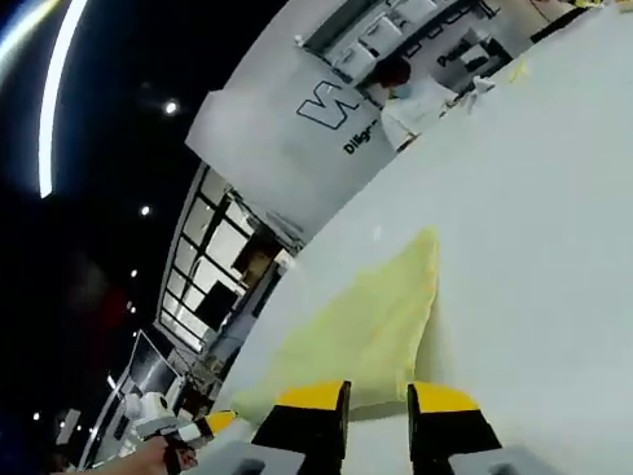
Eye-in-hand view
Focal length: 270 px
> How far apart are the garment located at column 356, row 322 and the surface at column 258, row 193 in real space, point to point?
2.946 metres.
> The surface at column 333, row 366 and the surface at column 258, row 193: how much farther off is the second one?
2.821 metres.
> How far back is the surface at column 429, row 219 relative to the surface at column 373, row 448, as seen by the camera?
0.206 metres.
> Compute the depth of the garment located at column 356, row 322 in camera coordinates.
0.320 metres.
> Depth to the round white table located at column 588, row 258, please.
0.105 metres.
> how far is the round white table located at column 588, row 258 from the surface at column 333, row 366 in real life
0.272 metres.
> What's the depth to the surface at column 350, row 127?
2.643 metres.
> the depth at the surface at column 588, row 366?
0.070 metres.
